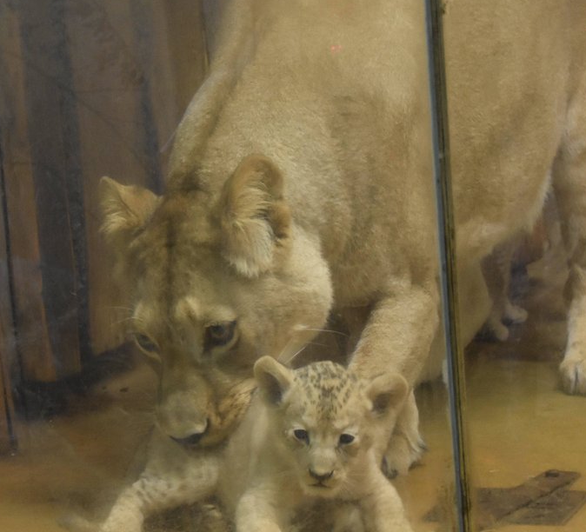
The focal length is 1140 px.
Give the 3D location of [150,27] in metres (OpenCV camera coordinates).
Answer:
(-0.31, -0.52, 2.49)

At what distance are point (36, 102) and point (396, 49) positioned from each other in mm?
830

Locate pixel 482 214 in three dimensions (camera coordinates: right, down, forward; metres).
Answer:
(0.41, -0.11, 2.44)

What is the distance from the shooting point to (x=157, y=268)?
2.40 m

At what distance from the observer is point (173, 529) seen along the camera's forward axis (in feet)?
8.25

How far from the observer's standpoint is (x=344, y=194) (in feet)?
7.90

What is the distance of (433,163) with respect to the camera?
7.70 ft

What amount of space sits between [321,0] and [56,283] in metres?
0.88

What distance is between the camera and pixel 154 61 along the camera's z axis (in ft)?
8.18

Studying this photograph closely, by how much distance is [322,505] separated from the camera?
2.36 metres

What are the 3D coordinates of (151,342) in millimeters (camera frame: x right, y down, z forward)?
(-298, 162, 2411)

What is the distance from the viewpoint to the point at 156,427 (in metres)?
2.49

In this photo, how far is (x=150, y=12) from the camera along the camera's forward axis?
8.15 feet

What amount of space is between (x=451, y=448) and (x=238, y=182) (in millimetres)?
720

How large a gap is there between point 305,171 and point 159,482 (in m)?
0.76

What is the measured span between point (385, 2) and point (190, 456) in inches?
41.0

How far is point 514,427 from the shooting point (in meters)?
2.41

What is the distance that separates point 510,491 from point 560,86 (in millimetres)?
879
